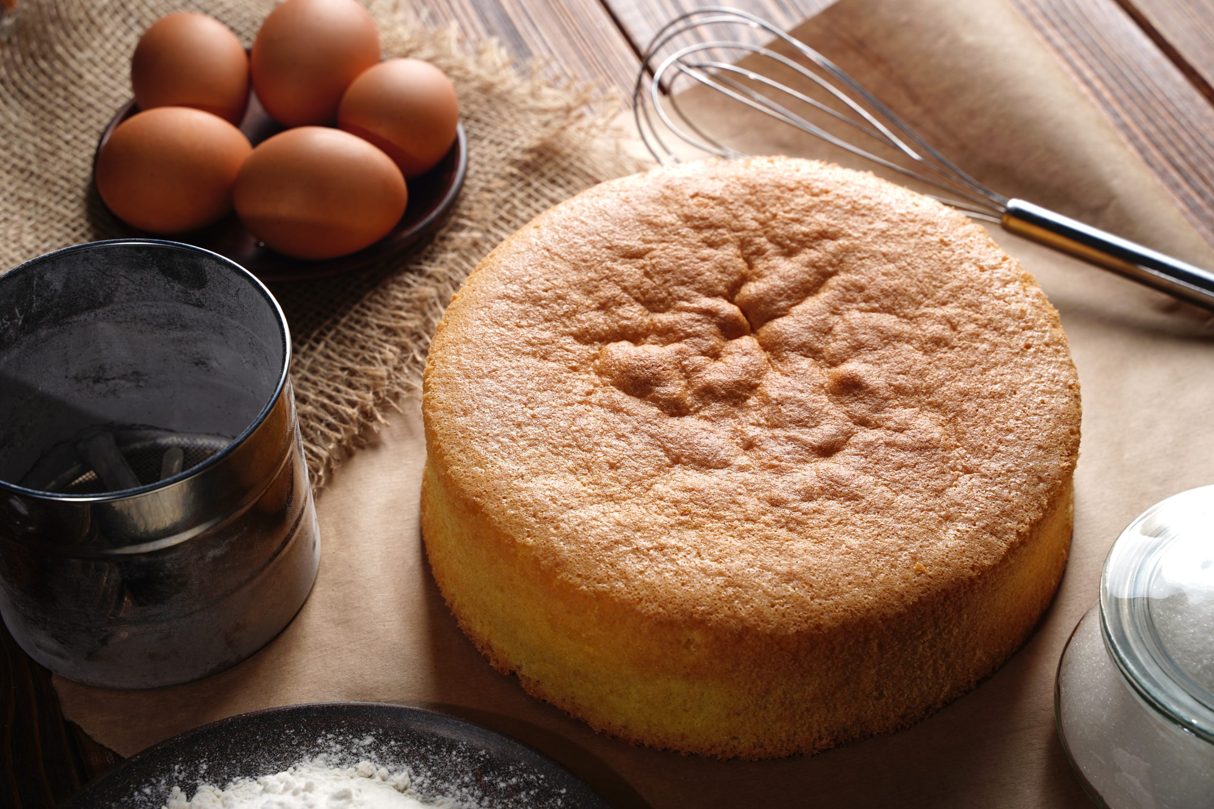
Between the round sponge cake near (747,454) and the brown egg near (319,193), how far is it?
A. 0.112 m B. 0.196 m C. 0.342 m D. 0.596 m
B
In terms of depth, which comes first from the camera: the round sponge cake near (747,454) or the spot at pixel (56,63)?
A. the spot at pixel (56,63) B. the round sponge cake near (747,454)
B
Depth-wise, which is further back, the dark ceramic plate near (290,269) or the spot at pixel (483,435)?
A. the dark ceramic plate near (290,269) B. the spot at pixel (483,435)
A
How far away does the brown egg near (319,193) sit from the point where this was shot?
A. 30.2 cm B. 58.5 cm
B
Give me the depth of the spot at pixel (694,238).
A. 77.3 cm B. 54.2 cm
B
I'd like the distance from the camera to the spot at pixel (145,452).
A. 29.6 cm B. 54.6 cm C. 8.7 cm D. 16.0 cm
B
